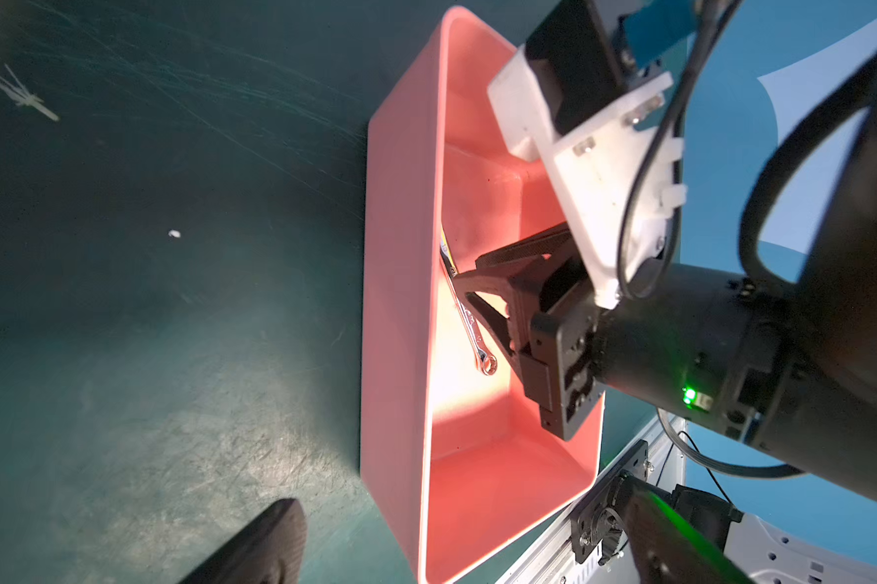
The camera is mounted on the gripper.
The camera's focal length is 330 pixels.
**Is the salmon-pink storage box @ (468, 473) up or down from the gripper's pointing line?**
down

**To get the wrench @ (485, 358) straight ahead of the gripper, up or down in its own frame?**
down

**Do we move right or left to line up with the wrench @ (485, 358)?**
right

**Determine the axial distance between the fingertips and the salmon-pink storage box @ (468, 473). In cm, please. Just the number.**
9.4

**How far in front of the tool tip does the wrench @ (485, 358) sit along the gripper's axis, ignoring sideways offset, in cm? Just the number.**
15.5

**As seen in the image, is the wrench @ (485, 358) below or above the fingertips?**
above

